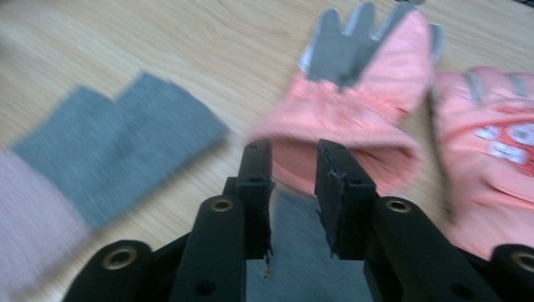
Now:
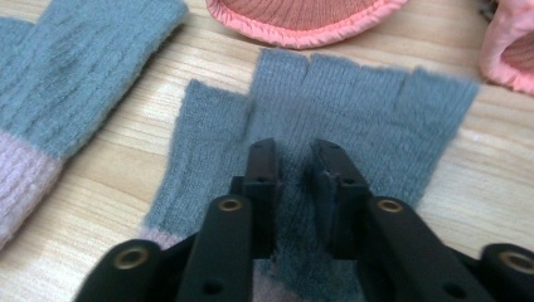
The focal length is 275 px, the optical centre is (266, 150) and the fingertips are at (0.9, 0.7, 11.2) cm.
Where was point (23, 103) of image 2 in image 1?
[84, 176]
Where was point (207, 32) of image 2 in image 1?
[237, 150]
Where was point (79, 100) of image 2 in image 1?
[126, 184]
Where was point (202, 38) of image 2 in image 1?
[233, 156]
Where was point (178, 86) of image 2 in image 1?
[202, 192]
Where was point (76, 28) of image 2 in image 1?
[142, 119]
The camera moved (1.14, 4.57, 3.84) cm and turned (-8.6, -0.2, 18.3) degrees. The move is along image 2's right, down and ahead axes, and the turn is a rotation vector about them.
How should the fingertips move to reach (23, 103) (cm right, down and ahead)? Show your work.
Same point in image 1: (84, 176)
Lens distortion: small
With the camera's turn undone = (84, 176) rotated by (8.6, 0.2, -18.3) degrees = (99, 190)
Parallax in y = 190 - 103 = 87 px
Pixels from centre = 190 - 150 = 40 px
Depth = (focal length * move down - pixels from centre * move ahead) / parallax = (275 * 4.57 - 40 * 3.84) / 87 = (1256.75 - 153.6) / 87 = 1103.15 / 87 = 12.7 cm
Right of the camera ≈ -11.4 cm
Down from the camera ≈ -2.2 cm
Offset = (right, down, depth) - fingertips = (-11.4, -2.2, 12.7) - (0.9, 0.7, 11.2) = (-12.3, -2.9, 1.5) cm
If I closed now, would that point be between the fingertips? no
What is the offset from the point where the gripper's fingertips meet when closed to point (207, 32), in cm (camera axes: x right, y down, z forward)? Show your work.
Same point in image 1: (237, 150)
Lens distortion: small
With the camera's turn undone = (237, 150) rotated by (8.6, 0.2, -18.3) degrees = (233, 118)
Parallax in y = 118 - 32 = 86 px
Pixels from centre = 118 - 150 = -32 px
Depth = (focal length * move down - pixels from centre * move ahead) / parallax = (275 * 4.57 - (-32) * 3.84) / 86 = (1256.75 - (-122.88)) / 86 = 1379.63 / 86 = 16.0 cm
Right of the camera ≈ -3.5 cm
Down from the camera ≈ -7.0 cm
Offset = (right, down, depth) - fingertips = (-3.5, -7.0, 16.0) - (0.9, 0.7, 11.2) = (-4.4, -7.7, 4.8) cm
If I closed now, would that point be between the fingertips? no
